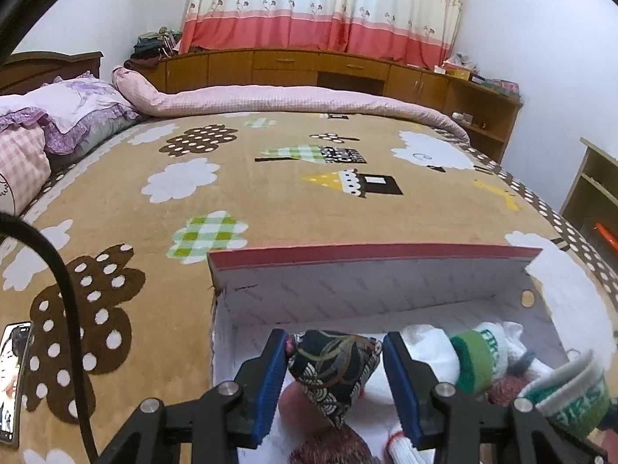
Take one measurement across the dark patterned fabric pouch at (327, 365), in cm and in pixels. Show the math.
Actual span ≈ 3.6 cm
Edge pixels: (291, 343), (364, 387)
Span in the image = sqrt((364 - 291)^2 + (387 - 343)^2) = 85 px
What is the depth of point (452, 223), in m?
0.402
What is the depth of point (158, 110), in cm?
76.5
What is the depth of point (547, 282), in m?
0.311
